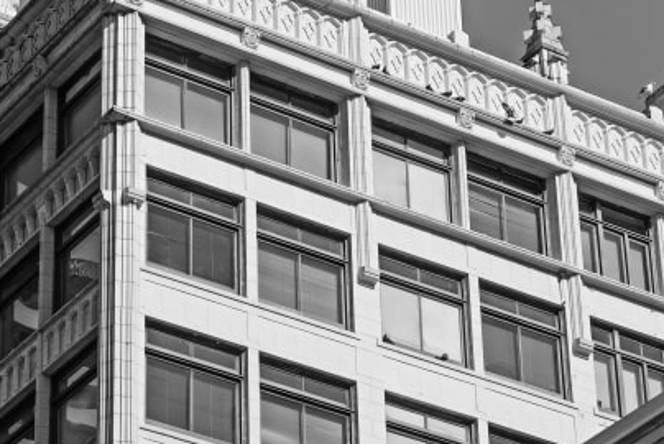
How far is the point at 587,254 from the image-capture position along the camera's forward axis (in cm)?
6665

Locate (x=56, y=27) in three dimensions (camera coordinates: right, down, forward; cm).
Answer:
(-613, -434, 6246)

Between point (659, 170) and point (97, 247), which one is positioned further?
point (659, 170)

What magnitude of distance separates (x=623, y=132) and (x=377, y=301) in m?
10.4

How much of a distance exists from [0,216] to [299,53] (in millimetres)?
7550

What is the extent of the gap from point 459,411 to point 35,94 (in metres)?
11.7

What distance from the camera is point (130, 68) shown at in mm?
59658

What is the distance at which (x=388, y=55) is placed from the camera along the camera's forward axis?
64.5m

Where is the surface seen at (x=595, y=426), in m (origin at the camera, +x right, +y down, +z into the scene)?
(5.98, 4.64, 63.67)

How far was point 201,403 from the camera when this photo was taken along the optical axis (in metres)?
57.0

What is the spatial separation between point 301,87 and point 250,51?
1.86 meters

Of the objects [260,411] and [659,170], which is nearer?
[260,411]

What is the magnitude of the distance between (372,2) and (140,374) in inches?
606

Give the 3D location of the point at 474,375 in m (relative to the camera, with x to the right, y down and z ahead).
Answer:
(3.14, 3.40, 62.06)

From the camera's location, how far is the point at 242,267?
2325 inches

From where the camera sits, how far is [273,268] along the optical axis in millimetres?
60034

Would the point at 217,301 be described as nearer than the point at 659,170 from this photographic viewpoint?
Yes

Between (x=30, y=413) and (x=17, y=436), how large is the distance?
66 centimetres

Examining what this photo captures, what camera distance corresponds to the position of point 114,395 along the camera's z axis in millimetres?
55758

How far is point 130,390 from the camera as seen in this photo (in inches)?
2200

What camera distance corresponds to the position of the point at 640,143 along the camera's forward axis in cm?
6889
